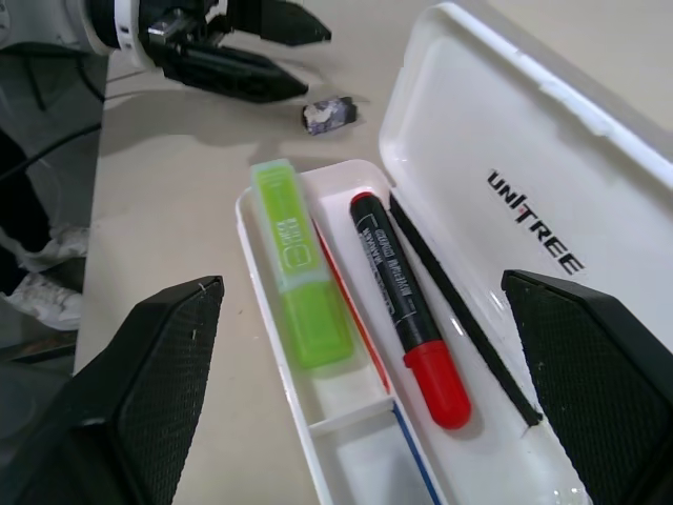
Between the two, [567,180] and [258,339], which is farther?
[258,339]

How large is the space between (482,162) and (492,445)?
0.123 m

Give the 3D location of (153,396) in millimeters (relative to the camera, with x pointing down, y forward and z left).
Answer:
(22, 62, 27)

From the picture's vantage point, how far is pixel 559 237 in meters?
0.161

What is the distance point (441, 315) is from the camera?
0.202 metres

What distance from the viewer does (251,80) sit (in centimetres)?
25.3

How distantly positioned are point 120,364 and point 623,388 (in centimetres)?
7.7

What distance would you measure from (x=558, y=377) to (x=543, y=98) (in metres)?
0.123

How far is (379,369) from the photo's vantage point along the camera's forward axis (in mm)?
180

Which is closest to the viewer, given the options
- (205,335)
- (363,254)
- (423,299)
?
(205,335)

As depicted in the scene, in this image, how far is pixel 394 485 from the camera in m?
0.156

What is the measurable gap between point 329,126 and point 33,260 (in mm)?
1045

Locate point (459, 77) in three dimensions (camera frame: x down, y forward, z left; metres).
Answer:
(-0.084, 0.197, -0.062)

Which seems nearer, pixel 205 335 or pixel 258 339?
pixel 205 335

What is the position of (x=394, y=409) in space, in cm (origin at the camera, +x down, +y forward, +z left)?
(6.6, 17.1, -2.7)

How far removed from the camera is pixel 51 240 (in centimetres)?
105.9

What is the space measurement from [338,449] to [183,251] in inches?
5.68

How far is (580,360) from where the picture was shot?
0.238 feet

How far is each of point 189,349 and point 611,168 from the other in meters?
0.145

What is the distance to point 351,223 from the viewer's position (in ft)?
0.798

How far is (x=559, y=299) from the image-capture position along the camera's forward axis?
79mm

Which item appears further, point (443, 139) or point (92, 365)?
point (443, 139)

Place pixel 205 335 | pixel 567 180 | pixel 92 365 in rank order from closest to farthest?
pixel 92 365 → pixel 205 335 → pixel 567 180
